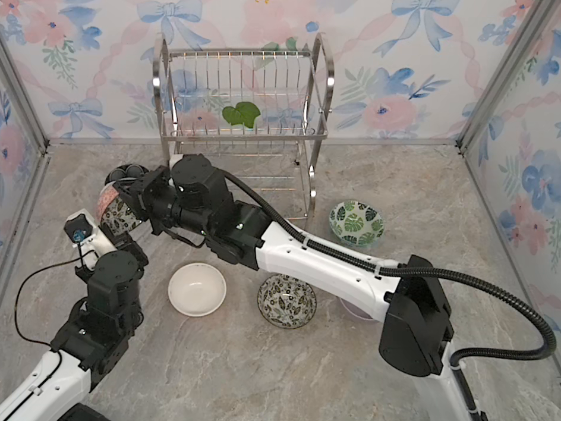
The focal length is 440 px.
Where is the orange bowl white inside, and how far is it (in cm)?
(197, 289), 93.1 cm
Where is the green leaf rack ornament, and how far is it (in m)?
(244, 112), 0.903 m
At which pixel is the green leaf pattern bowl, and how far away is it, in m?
(355, 222), 1.054 m
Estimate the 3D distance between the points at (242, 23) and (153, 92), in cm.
33.4
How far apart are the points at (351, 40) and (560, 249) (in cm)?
63.0
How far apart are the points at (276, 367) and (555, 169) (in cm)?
71.4
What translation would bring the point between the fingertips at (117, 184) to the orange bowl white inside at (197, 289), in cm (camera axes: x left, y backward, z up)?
-12.4, -17.7, -21.9
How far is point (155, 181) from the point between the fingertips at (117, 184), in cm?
10.9
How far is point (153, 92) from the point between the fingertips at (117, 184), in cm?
17.8
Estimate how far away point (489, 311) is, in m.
0.926
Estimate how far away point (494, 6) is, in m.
0.972
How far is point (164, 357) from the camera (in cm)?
86.6
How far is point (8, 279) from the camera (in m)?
0.990
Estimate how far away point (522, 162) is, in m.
1.046
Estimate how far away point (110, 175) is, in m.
1.087
